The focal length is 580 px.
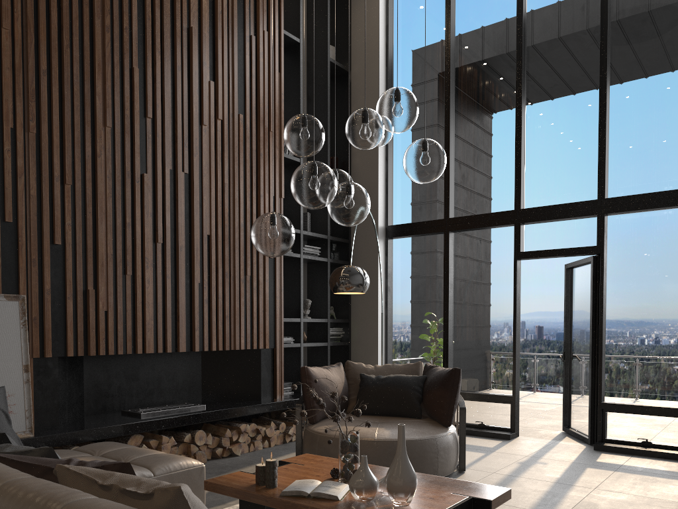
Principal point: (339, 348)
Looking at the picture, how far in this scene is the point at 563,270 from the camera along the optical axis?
23.0 m

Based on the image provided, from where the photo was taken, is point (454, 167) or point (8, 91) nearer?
point (8, 91)

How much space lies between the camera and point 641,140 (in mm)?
5686

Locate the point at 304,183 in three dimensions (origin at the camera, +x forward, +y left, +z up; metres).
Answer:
(2.84, 0.17, 0.81)

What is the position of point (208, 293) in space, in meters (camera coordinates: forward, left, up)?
(5.48, 1.23, 0.52)

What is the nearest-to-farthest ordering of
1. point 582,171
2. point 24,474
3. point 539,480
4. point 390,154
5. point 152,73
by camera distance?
point 24,474
point 539,480
point 152,73
point 582,171
point 390,154

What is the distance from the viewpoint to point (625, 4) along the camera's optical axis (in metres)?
5.74

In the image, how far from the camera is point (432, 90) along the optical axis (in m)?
7.05

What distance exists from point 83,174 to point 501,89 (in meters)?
4.59

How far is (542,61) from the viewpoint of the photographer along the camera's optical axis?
624 cm

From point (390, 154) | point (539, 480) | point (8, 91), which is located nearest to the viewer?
point (8, 91)

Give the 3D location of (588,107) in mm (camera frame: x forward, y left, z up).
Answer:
(5975, -2570, 2492)

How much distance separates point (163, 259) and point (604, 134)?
4.46 meters

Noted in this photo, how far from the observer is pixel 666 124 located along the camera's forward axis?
219 inches

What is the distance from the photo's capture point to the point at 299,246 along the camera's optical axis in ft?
22.1

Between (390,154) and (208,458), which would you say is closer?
(208,458)

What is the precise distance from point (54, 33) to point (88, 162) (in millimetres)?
908

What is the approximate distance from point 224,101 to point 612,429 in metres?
5.03

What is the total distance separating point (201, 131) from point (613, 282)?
14.1ft

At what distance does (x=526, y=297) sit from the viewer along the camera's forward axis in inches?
937

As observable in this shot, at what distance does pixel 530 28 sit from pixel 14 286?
227 inches

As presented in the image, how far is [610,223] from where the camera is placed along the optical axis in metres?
5.88

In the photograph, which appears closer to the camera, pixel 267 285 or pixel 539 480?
pixel 539 480
